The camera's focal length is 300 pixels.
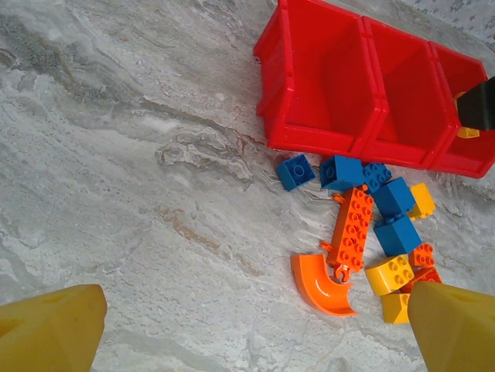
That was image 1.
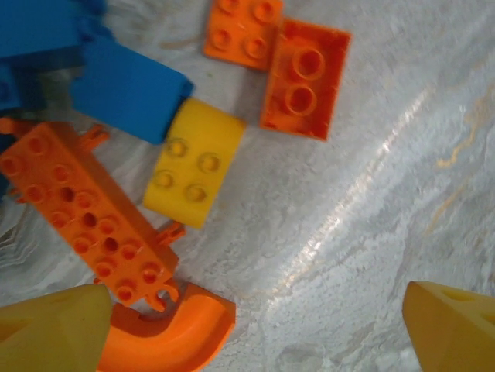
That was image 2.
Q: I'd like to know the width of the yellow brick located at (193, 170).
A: approximately 1.2 inches
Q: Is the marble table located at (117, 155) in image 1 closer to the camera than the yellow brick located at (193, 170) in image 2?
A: nope
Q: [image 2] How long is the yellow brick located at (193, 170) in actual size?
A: approximately 2.3 inches
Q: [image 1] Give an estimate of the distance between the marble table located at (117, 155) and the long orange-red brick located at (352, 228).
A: approximately 10.3 inches
